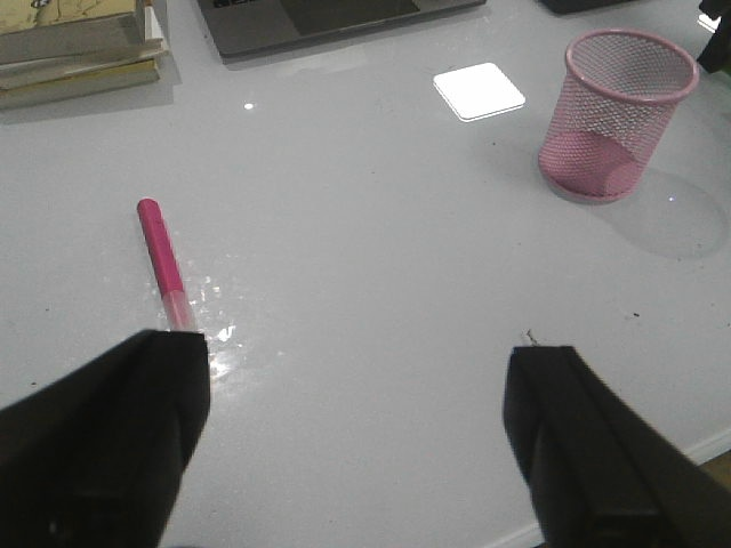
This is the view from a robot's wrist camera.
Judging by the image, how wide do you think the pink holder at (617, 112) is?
3.1 inches wide.
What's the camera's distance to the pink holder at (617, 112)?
Estimated at 14.9 inches.
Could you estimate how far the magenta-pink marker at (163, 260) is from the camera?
I'd estimate 15.4 inches.
